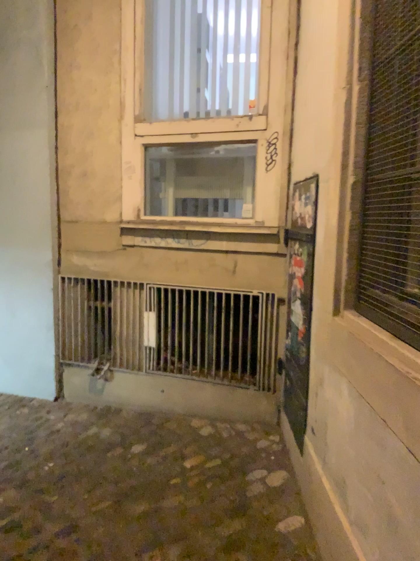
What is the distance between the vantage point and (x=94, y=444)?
2.65 meters

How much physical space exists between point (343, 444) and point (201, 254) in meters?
1.55

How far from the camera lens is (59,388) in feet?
10.9

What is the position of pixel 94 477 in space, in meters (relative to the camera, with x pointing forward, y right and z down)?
(2.32, -0.57, 1.01)

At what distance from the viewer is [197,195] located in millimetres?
2920

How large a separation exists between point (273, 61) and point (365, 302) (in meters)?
1.61

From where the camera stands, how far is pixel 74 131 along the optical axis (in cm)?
305

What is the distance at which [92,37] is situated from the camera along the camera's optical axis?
2941 mm

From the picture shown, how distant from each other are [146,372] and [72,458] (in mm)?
741

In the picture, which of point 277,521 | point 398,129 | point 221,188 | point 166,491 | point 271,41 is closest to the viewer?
point 398,129

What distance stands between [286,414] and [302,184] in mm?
1249

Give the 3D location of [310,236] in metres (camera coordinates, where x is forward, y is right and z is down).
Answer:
(2.06, 0.45, -0.17)

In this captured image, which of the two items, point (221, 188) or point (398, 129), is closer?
point (398, 129)

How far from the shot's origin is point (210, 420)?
2.85 m

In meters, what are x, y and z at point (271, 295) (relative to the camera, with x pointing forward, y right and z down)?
(2.70, 0.36, 0.12)

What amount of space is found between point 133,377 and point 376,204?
2.09m

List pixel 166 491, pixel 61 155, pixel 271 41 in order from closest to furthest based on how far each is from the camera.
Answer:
pixel 166 491 < pixel 271 41 < pixel 61 155

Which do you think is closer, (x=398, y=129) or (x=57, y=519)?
(x=398, y=129)

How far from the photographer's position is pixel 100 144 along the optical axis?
9.85 feet

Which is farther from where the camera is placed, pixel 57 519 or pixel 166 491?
pixel 166 491

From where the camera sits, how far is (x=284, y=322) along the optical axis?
2660 mm

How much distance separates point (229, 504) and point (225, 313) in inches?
44.7

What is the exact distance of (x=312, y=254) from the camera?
1.99 m
